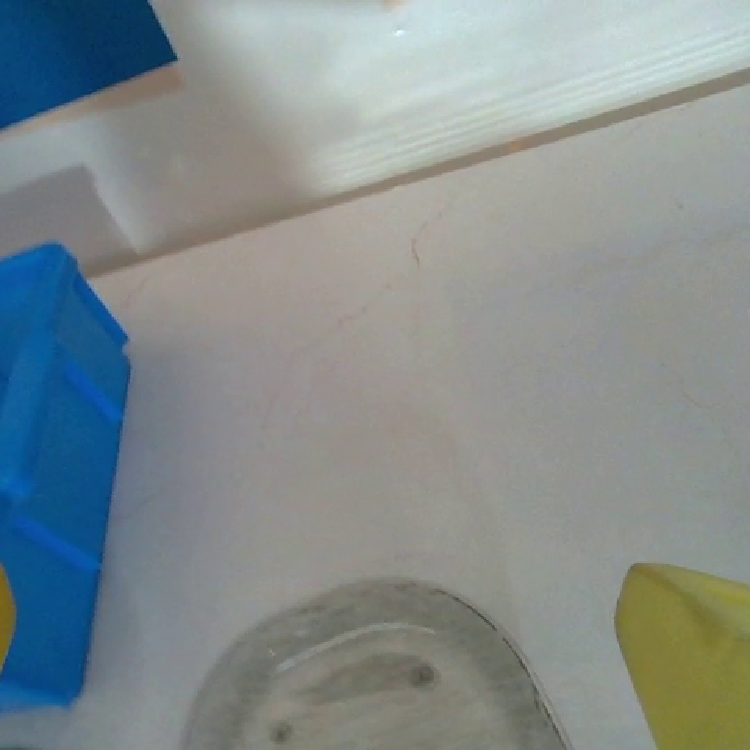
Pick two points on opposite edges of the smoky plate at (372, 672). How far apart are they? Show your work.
Real span ~ 13.3 cm
Edge pixels: (216, 664), (525, 664)
Apparent span = 525 - 216 = 309 px
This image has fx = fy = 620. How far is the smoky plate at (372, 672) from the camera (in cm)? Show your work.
Distance from the camera = focal length * real span / apparent span = 620 * 13.3 / 309 = 26.7 cm
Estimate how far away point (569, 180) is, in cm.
38.7
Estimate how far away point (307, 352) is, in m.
0.373
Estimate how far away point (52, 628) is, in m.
0.275
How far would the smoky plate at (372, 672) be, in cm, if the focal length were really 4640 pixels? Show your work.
Distance from the camera = focal length * real span / apparent span = 4640 * 13.3 / 309 = 199.7 cm
